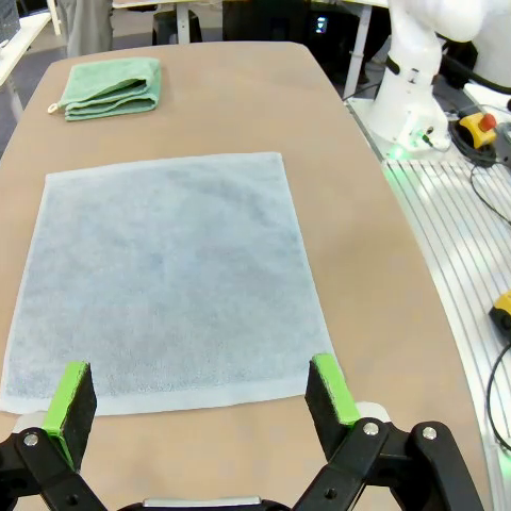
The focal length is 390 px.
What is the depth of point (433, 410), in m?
0.32
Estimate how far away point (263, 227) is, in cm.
46.3
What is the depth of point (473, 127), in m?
0.74
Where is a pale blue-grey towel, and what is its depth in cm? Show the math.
Position in the image: (162, 278)
Opposite edges: (18, 297), (311, 273)
Size in the image = sqrt((311 - 18)**2 + (297 - 273)**2) = 294 px
Physical size ~ 33.8 cm
Distance from the camera = focal length * physical size / size in the image = 390 * 33.8 / 294 = 44.8 cm
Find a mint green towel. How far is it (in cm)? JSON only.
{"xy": [112, 87], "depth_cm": 60.7}
